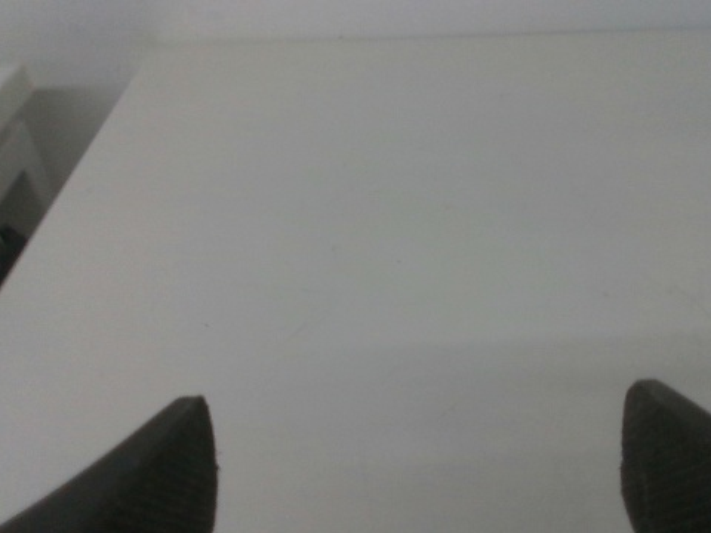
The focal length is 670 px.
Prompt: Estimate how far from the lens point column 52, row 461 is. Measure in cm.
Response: It's about 27.6 cm away.

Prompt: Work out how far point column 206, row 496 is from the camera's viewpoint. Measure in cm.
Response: 11.4 cm from the camera.

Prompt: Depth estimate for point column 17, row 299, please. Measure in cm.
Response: Its depth is about 35.7 cm.

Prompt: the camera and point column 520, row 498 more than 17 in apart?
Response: No.

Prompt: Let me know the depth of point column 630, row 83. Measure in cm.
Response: About 50.1 cm from the camera.

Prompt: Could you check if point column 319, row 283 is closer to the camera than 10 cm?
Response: No.

